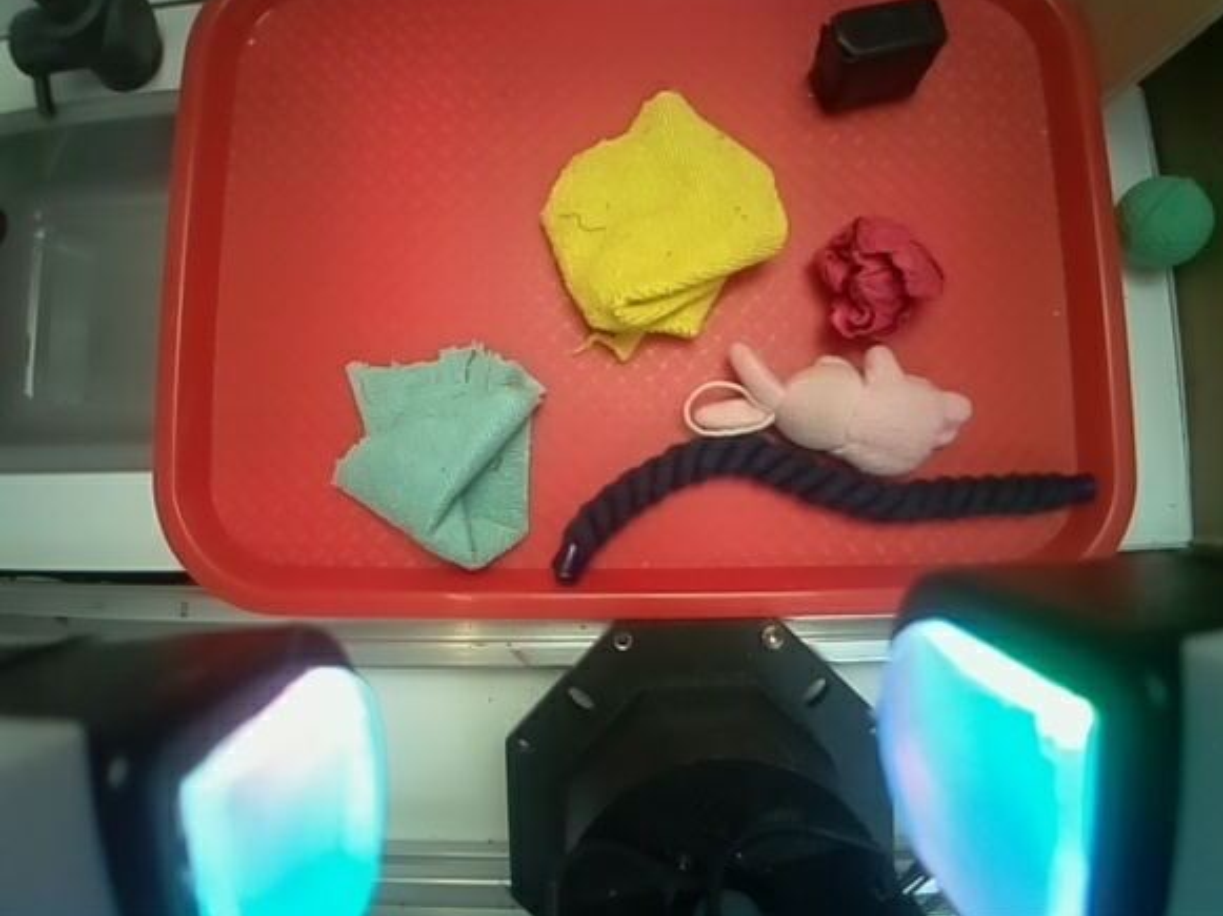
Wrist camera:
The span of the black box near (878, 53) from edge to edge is 2 inches.
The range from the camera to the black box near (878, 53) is 11 inches.
